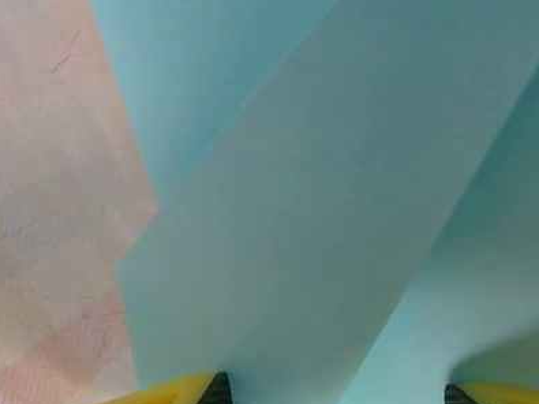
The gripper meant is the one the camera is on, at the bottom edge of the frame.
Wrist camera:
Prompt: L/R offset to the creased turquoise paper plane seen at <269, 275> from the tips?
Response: Left by 0.013 m

